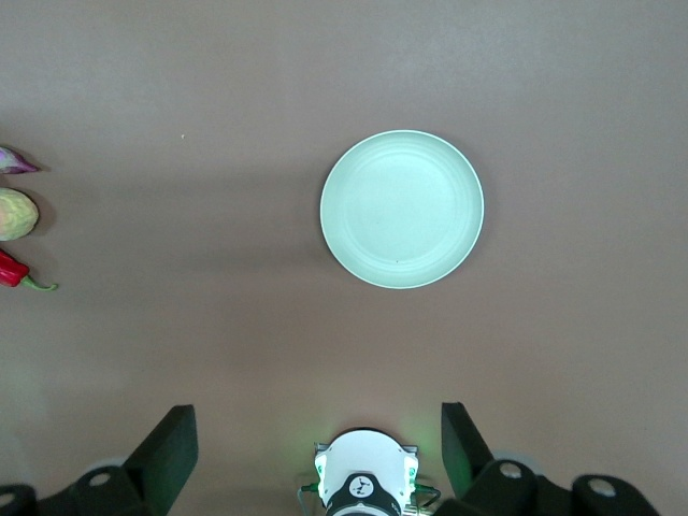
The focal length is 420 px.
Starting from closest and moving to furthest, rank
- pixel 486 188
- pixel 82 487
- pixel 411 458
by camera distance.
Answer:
pixel 82 487
pixel 486 188
pixel 411 458

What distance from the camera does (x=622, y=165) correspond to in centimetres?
54.8

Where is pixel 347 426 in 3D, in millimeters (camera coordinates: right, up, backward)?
(2, -298, -744)

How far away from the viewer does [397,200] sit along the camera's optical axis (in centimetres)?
58.9

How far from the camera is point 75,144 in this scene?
602 mm

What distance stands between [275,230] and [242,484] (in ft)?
1.759

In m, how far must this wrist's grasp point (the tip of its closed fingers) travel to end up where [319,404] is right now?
0.602

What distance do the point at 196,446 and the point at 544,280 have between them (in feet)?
1.911

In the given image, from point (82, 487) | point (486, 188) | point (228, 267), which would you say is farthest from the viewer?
point (228, 267)

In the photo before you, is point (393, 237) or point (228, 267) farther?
point (228, 267)

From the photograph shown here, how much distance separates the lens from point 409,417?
0.725 metres

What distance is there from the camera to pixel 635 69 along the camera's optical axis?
1.664ft

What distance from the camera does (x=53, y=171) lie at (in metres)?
0.620

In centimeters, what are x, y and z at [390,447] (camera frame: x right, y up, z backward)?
(7.7, -32.9, -72.5)

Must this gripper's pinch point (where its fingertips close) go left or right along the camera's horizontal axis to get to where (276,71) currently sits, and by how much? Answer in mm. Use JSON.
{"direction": "left", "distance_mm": 81}

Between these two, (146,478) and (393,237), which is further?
(393,237)

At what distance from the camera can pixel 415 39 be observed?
1.695ft

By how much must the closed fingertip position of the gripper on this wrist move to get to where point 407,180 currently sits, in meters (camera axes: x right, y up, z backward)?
(0.096, 0.170, -0.414)

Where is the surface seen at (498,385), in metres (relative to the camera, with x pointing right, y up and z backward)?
(0.251, -0.208, -0.686)

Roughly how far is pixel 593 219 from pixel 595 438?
0.394 meters

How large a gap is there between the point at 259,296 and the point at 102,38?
1.364ft

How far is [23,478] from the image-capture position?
0.861m

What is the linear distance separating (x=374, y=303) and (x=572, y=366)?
0.334 m

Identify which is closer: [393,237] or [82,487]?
[82,487]

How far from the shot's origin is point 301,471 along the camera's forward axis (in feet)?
2.601

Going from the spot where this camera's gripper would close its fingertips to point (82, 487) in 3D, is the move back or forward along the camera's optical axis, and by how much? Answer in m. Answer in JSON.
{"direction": "back", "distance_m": 0.063}

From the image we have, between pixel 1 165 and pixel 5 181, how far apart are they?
0.025 metres
